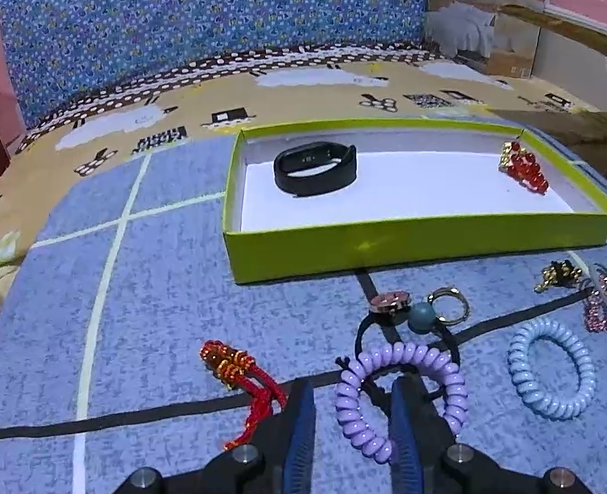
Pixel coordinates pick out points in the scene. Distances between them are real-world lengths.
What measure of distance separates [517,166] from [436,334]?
0.20 m

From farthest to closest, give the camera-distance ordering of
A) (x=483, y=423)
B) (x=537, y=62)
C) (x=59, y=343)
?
(x=537, y=62), (x=59, y=343), (x=483, y=423)

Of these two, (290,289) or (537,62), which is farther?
(537,62)

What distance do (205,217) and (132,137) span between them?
0.49 m

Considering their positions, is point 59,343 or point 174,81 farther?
point 174,81

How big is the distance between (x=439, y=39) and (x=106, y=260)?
145.6 centimetres

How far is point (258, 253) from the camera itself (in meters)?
0.17

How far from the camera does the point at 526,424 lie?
0.11m

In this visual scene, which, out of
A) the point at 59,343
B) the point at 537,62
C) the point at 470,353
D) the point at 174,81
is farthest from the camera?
the point at 537,62

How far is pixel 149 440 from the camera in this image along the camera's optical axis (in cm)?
11.7

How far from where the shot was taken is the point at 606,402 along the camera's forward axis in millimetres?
104

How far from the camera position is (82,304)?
181mm

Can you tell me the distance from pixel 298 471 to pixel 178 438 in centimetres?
6.9

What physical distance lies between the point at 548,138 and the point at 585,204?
193 mm

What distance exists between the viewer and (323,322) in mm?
160

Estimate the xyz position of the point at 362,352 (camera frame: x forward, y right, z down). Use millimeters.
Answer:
(145, 26, 46)

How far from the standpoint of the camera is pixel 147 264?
204mm

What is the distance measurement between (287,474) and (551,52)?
1572 millimetres

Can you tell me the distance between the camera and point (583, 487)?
0.04 metres

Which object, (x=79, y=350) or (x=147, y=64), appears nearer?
(x=79, y=350)

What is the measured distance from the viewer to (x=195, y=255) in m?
0.21

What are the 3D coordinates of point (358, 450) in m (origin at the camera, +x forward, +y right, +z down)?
(0.111, 0.019, 0.075)

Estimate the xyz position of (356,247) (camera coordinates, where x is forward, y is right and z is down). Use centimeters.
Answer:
(17.2, 2.7, 0.0)
